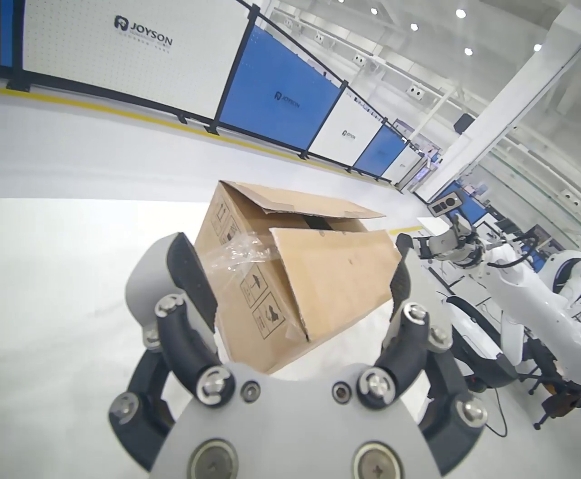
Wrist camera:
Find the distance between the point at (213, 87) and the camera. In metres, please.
2.020 m.
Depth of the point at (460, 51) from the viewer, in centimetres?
About 472.0 cm from the camera.
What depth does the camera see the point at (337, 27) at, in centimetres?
Maybe 580.6 cm.
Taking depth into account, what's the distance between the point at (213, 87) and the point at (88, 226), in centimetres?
roughly 228.4 cm
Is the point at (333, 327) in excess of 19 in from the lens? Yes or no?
No.
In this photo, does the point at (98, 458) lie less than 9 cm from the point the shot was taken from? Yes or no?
No.
